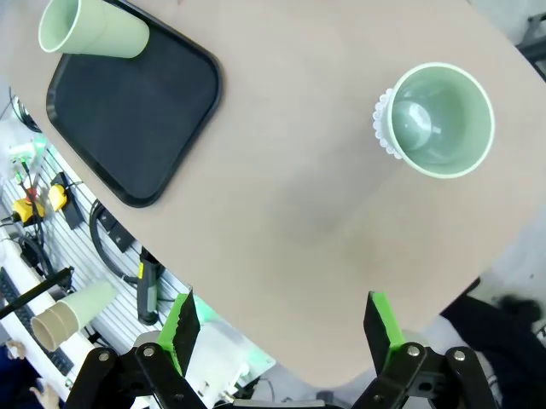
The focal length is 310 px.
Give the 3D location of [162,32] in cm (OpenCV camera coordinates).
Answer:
(-16.4, -26.4, 37.8)

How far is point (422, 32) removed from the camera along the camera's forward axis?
0.304 metres

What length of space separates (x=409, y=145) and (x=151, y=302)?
24.22 inches

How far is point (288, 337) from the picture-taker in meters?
0.456

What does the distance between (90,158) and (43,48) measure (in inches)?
9.11

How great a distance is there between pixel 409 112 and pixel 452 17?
149mm

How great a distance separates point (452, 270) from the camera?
369 millimetres

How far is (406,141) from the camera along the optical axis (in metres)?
0.344

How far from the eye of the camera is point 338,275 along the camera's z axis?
411 mm

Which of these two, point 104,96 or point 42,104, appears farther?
point 42,104

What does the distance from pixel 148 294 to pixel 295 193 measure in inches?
17.67

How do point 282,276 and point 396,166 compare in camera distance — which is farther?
point 282,276

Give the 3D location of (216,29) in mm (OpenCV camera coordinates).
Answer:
(-79, -249, 363)

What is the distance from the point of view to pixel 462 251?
36.0cm

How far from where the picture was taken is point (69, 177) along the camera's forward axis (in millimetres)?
669

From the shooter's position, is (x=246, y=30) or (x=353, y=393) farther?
(x=353, y=393)

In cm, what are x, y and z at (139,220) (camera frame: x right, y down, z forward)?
(-21.9, 1.4, 46.8)

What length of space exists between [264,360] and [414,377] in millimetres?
641

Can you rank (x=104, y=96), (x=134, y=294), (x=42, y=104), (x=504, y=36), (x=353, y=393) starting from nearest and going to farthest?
(x=504, y=36), (x=104, y=96), (x=42, y=104), (x=134, y=294), (x=353, y=393)

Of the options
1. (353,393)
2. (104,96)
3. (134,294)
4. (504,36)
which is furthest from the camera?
(353,393)

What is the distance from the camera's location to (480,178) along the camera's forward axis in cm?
33.1

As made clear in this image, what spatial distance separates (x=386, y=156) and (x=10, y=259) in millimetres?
1128

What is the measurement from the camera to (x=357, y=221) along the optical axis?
386 millimetres
